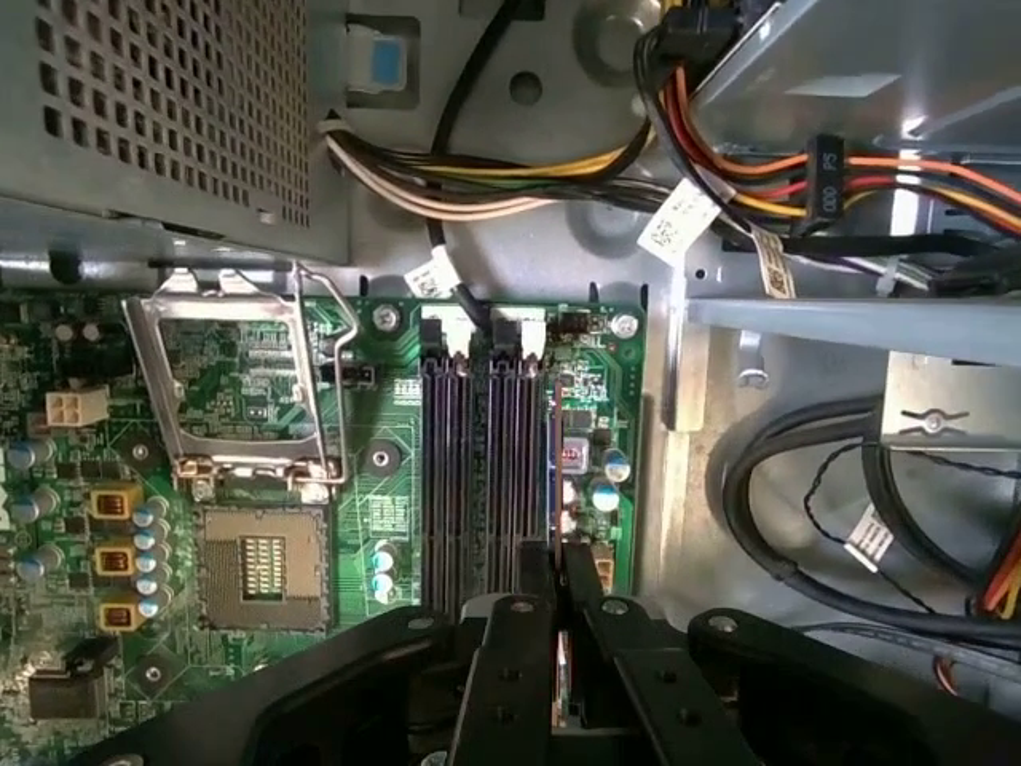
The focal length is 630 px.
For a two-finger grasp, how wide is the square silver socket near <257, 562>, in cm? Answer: I'd estimate 4.1 centimetres.
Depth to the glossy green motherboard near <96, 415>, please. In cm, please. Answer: The camera is 18.7 centimetres from the glossy green motherboard near <96, 415>.
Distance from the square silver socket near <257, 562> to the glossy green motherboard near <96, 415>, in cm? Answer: 6.6 centimetres or so.
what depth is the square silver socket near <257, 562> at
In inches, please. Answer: Roughly 7.9 inches.
